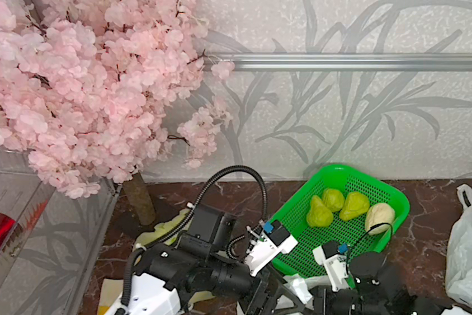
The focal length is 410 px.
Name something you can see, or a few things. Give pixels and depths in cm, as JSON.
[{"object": "green pear with stem", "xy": [318, 216], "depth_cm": 107.1}, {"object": "pink cherry blossom tree", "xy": [91, 76], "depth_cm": 73.2}]
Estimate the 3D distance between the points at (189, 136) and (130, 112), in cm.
11.6
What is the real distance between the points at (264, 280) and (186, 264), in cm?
13.5
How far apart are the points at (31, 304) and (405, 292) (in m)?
0.80
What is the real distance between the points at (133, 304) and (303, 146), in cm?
79.0
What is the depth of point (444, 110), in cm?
110.3
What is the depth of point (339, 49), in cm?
96.9
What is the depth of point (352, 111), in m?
1.10
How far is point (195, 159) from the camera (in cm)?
94.8
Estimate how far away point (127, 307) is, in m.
0.49
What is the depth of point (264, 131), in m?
1.15
